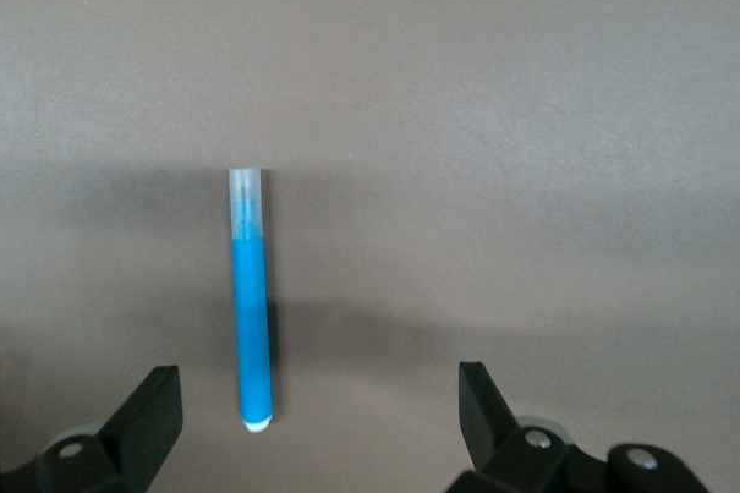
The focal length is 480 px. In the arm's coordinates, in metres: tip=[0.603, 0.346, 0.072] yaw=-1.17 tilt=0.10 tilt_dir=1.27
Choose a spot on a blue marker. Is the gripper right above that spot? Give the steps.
Blue marker: at (252, 316)
Going straight down, the gripper lands at: (340, 311)
Error right in the image ≈ -0.041 m
Error up in the image ≈ 0.001 m
Image right, in the arm's axes = (cos(yaw), sin(yaw)) = (cos(-1.17), sin(-1.17)) = (0.390, -0.921)
Image up, in the arm's axes = (-sin(yaw), cos(yaw)) = (0.921, 0.390)
Move = error right · image right + error up · image up = -0.041 · (0.390, -0.921) + 0.001 · (0.921, 0.390) = (-0.015, 0.038) m
New position = tip + move = (0.603, 0.346) + (-0.015, 0.038) = (0.588, 0.384) m
Length of the move = √((-0.015)² + 0.038²) = 0.041 m
Lined up (within 0.02 m)? 0.041 ≥ 0.02, so no
